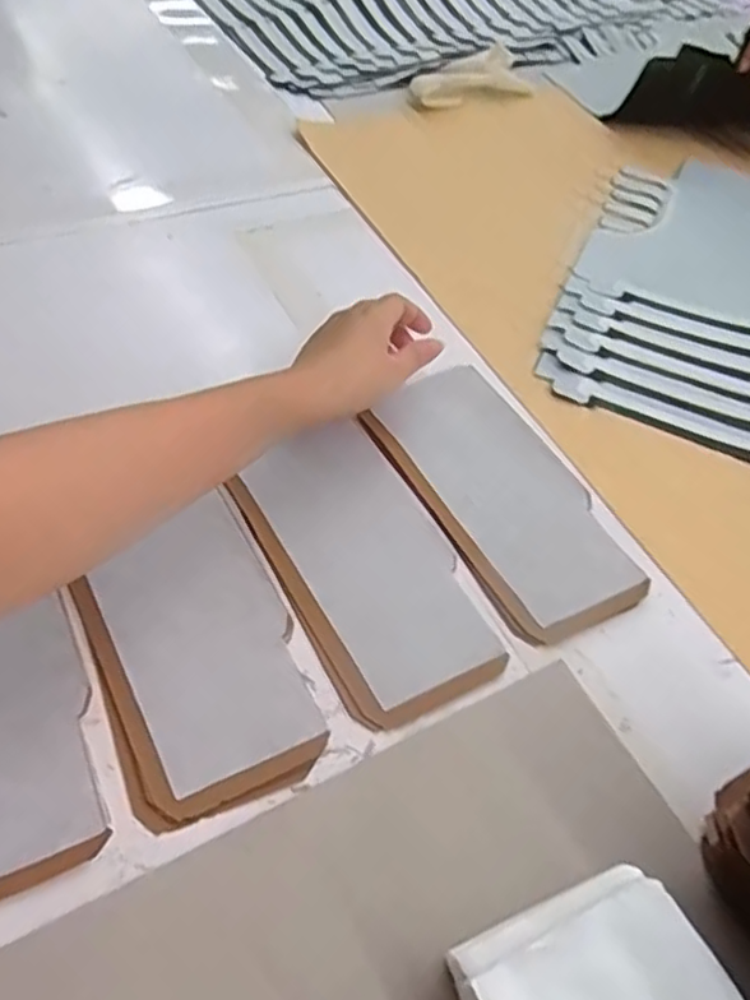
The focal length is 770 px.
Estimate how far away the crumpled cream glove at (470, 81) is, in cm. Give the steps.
Endpoints: (410, 100), (529, 82)
Physical size ~ 13.9 cm
Apparent size = sqrt((529 - 410)**2 + (100 - 82)**2) = 120 px
Depth = focal length * physical size / apparent size = 770 * 13.9 / 120 = 89.2 cm
